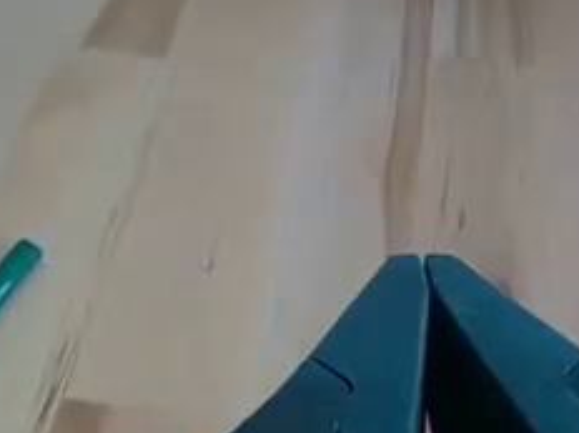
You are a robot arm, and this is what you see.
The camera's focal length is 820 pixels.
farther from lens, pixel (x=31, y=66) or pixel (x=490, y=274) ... Pixel (x=31, y=66).
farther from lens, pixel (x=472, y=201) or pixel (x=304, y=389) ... Pixel (x=472, y=201).
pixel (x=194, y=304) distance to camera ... 23 cm.
